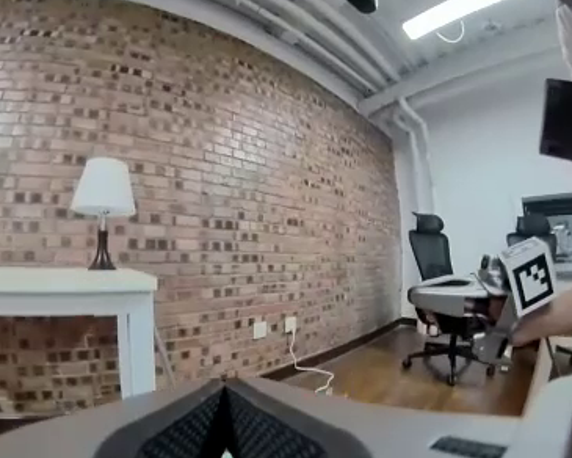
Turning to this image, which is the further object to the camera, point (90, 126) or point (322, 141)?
point (322, 141)

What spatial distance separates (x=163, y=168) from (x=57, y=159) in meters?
0.478

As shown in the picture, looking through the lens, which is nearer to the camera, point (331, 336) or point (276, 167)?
point (276, 167)

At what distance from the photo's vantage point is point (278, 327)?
1.372m

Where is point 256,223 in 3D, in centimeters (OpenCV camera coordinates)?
(-16.4, -3.3, 133.7)

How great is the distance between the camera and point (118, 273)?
502 mm

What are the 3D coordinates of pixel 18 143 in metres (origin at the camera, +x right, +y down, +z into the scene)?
(-1.016, -0.400, 0.536)

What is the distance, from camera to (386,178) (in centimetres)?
268.1

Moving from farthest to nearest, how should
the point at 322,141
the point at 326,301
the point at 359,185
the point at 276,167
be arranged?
1. the point at 359,185
2. the point at 322,141
3. the point at 326,301
4. the point at 276,167

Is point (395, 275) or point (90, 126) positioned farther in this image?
point (395, 275)

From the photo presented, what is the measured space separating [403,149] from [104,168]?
316.0cm

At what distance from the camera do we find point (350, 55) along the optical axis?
184.6cm

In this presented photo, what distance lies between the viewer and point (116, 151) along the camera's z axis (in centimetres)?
84.2

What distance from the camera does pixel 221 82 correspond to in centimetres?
129.1

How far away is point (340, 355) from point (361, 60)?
2437 mm

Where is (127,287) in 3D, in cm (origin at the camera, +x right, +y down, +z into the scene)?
(-28.1, 10.4, 35.1)

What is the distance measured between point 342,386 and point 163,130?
68.18 inches

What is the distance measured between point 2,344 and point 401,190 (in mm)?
3584

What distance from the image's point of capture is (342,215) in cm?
195.1

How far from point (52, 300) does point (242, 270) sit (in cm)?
99.3

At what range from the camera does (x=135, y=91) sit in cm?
92.3

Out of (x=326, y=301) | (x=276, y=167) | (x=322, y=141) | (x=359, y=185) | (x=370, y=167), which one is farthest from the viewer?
(x=370, y=167)

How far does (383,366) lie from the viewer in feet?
5.188
